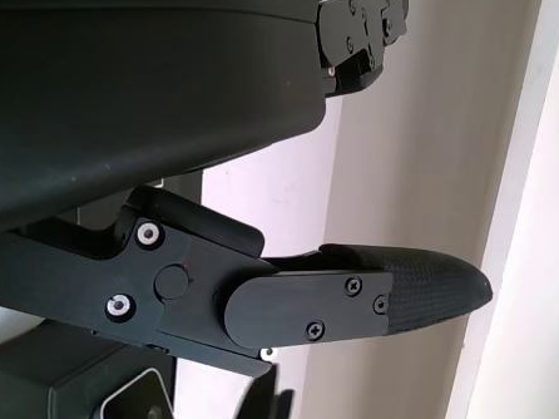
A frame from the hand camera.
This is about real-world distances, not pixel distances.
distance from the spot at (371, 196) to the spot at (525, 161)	5 inches.
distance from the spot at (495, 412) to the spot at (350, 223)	8 inches.
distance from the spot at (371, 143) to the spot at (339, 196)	2 inches.
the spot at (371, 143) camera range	17 inches.
